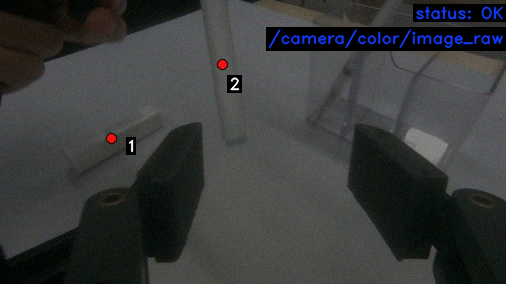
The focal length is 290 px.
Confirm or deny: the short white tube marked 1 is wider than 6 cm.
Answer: No.
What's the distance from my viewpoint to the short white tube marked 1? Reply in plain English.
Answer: I'd estimate 25.8 cm.
